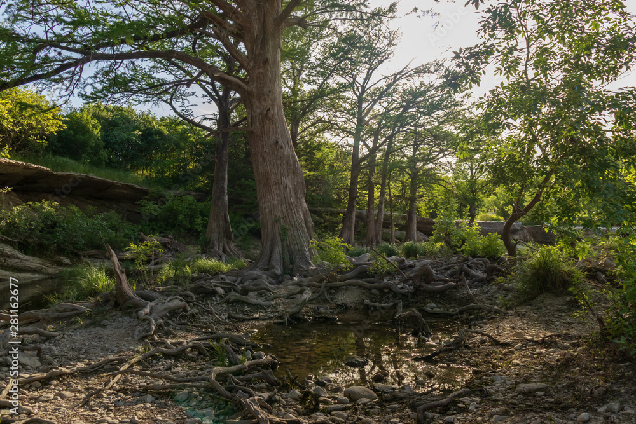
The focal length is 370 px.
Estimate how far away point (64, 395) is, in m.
3.365
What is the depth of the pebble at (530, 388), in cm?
328.9
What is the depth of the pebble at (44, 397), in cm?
327.1
